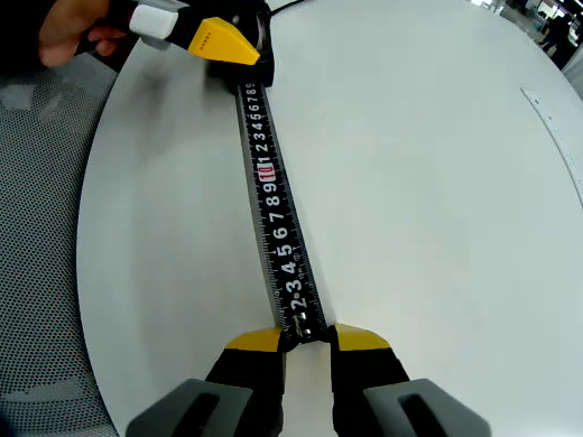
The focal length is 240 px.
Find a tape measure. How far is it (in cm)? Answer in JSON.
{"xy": [297, 309], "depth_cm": 11.5}
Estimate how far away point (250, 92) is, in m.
0.17
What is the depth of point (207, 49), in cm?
12.7
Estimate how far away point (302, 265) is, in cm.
12.5
